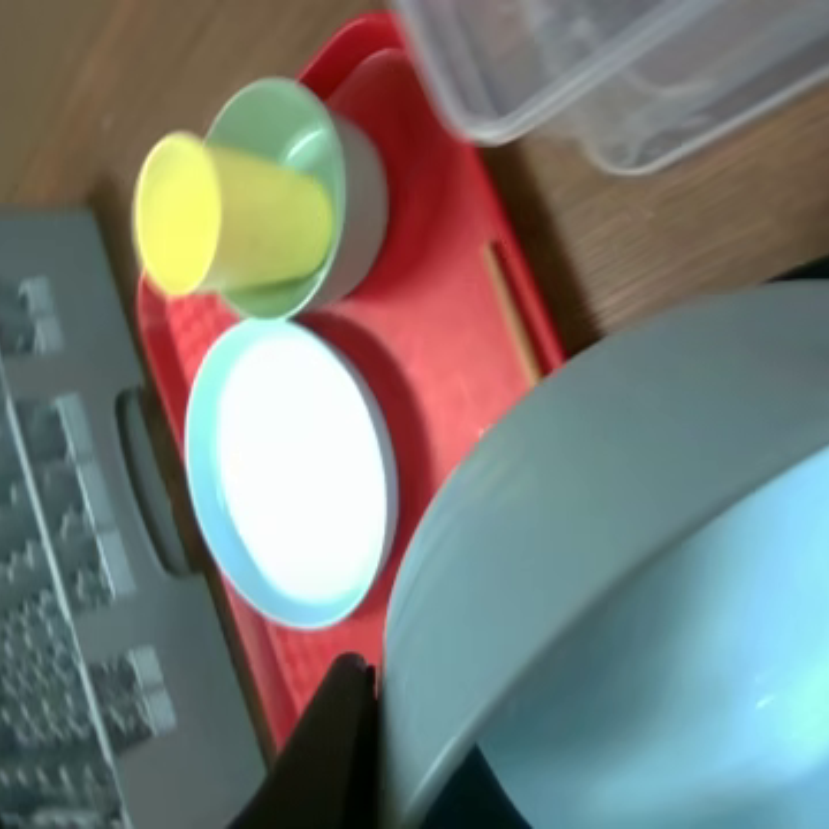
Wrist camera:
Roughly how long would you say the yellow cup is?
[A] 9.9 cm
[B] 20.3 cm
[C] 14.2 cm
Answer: [A] 9.9 cm
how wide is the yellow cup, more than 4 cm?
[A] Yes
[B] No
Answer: [A] Yes
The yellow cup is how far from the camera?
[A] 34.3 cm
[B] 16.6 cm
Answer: [A] 34.3 cm
